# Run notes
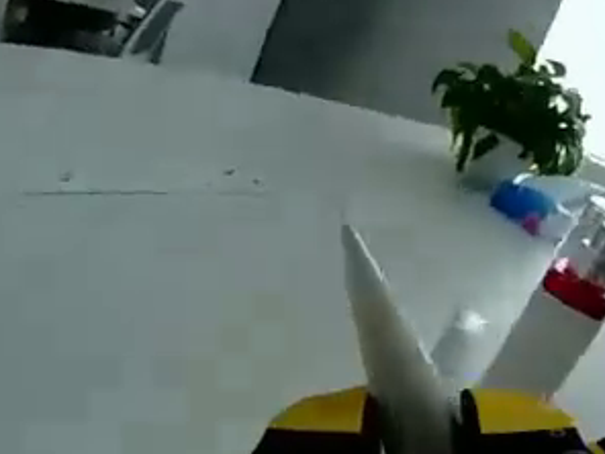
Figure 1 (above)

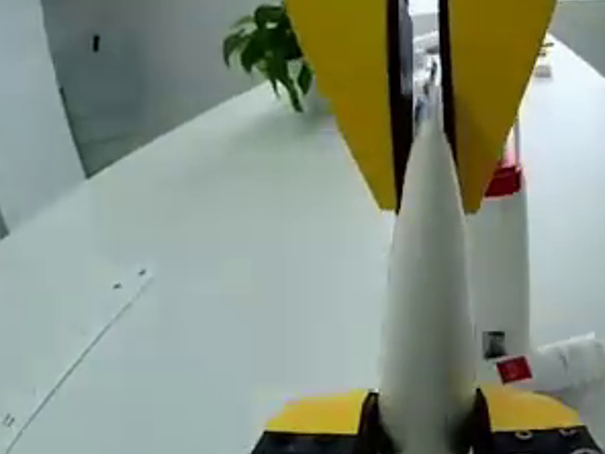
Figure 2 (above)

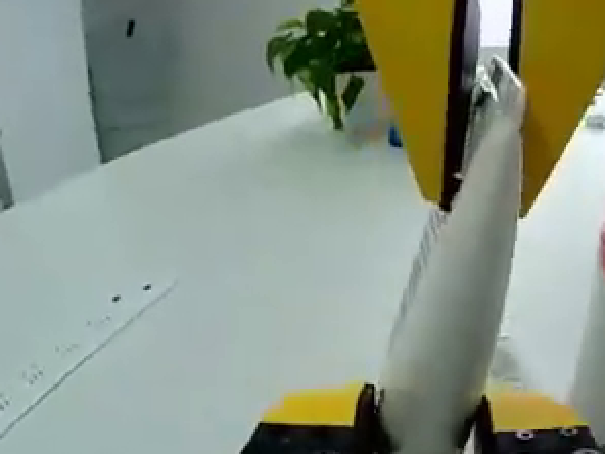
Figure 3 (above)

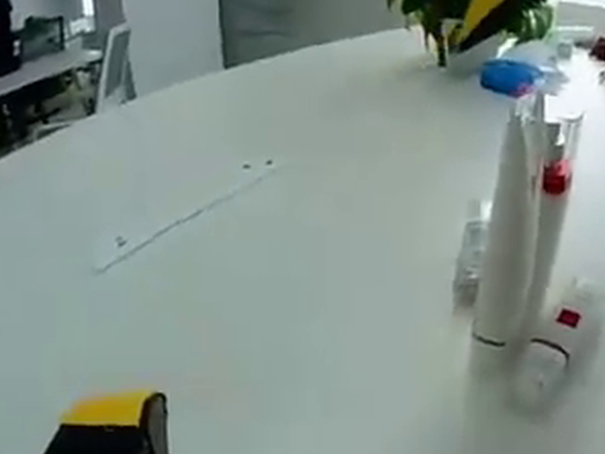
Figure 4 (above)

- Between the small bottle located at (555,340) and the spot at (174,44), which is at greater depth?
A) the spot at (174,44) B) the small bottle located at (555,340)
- A)
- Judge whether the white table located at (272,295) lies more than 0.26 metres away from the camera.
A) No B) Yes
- B)
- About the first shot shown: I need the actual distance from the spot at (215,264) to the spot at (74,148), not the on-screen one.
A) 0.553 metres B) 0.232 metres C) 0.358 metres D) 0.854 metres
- B)
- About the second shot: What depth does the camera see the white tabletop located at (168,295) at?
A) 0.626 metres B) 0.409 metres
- B)
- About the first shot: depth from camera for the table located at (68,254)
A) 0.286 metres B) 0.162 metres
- A)
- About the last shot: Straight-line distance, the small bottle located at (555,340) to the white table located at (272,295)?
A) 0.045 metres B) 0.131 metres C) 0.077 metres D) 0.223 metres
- D)
